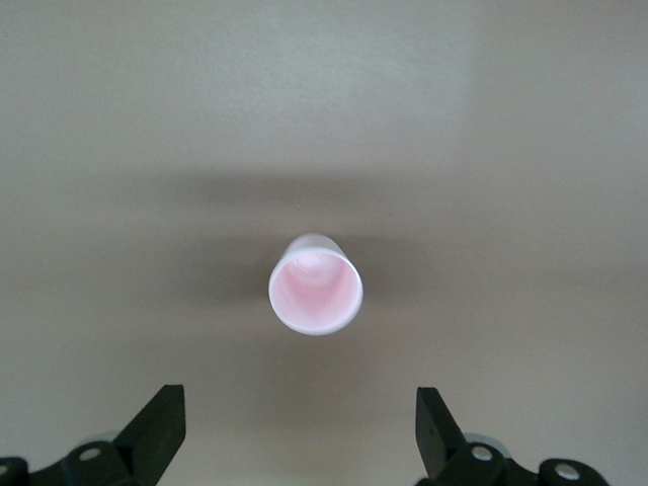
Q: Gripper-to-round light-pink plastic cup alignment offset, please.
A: 10 mm right, then 11 mm up.
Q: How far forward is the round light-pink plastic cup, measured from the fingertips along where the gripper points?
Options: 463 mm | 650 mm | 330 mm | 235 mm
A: 235 mm
